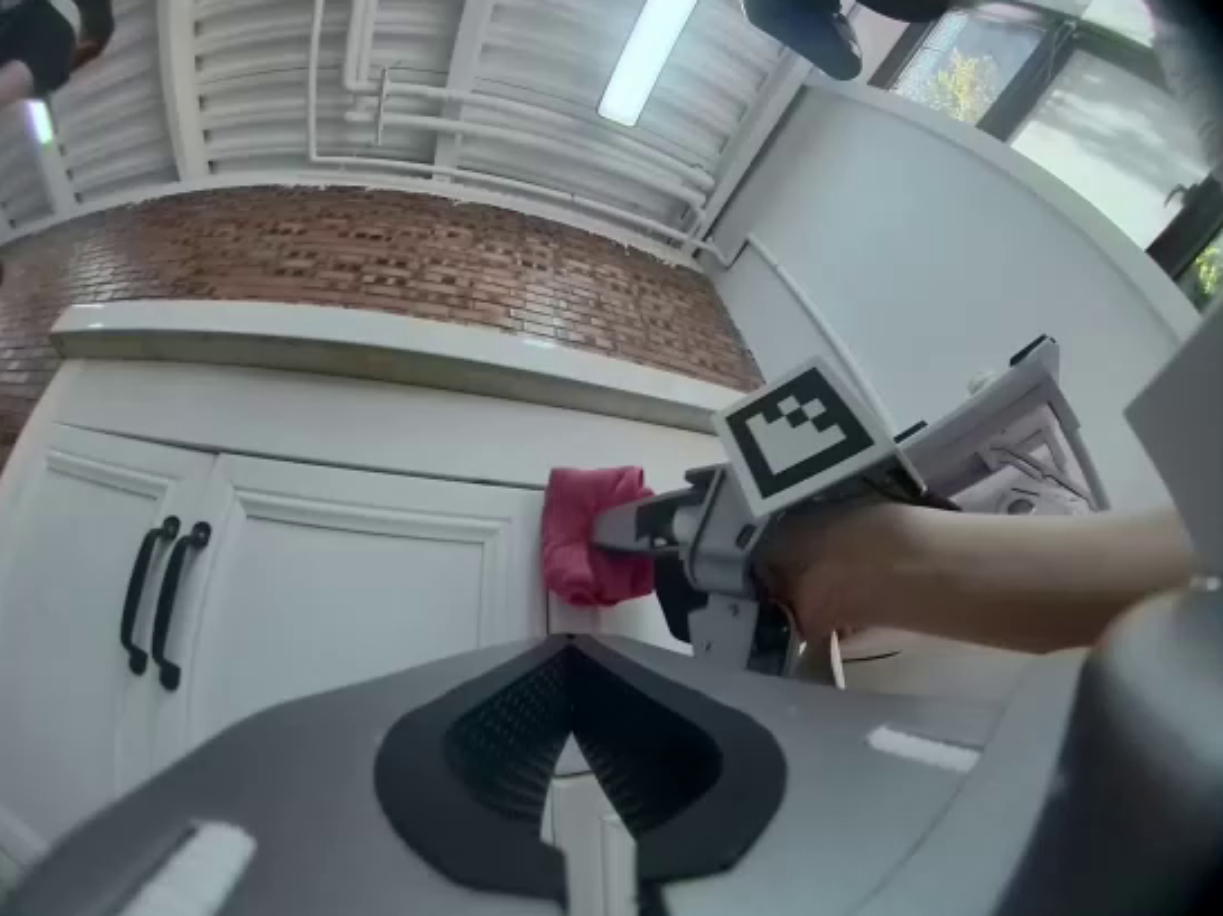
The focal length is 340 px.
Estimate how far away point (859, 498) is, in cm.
12.2
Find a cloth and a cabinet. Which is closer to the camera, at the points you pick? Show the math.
Cloth: at (581, 531), depth ≈ 24.2 cm
Cabinet: at (325, 576), depth ≈ 20.4 cm
Compare the depths: 20.4 < 24.2
Closer to the camera: cabinet
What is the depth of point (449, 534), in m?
0.247
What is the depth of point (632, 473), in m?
0.244
